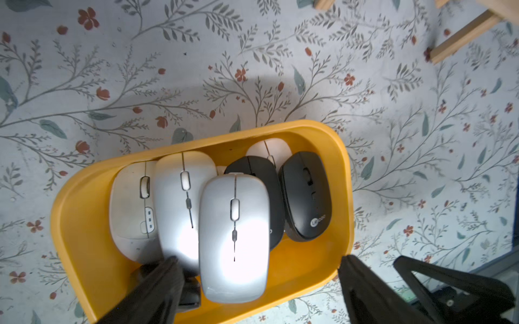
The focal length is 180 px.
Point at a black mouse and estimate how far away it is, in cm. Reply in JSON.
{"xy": [305, 188], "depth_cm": 17.8}
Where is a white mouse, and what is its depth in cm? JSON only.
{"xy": [132, 215], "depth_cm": 15.7}
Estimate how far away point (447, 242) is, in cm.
31.8
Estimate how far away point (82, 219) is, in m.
0.145
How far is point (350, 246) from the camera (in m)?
0.185
